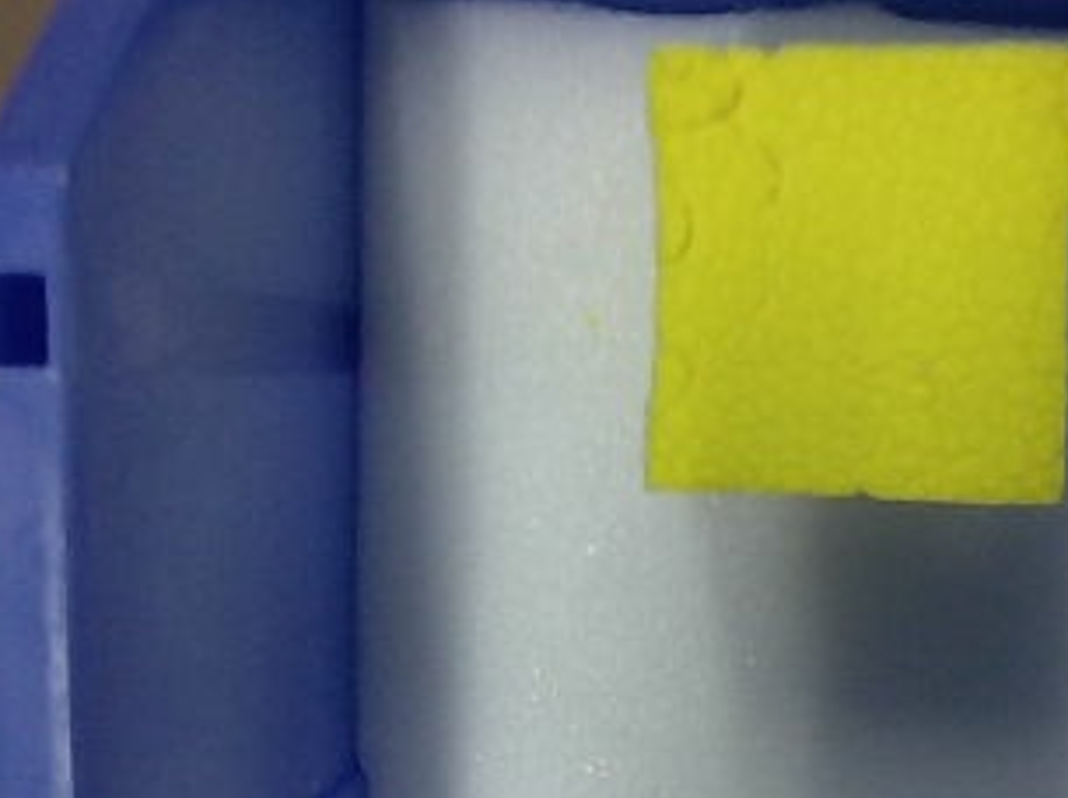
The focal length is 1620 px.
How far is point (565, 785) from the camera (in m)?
0.290
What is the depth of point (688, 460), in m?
0.222
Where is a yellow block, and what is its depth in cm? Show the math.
Location: (863, 197)
Edge pixels: (866, 494), (870, 46)
Apparent size = sqrt((870 - 866)**2 + (494 - 46)**2) = 448 px
Physical size ~ 5.9 cm
Distance = focal length * physical size / apparent size = 1620 * 5.9 / 448 = 21.3 cm
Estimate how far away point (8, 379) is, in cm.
17.9
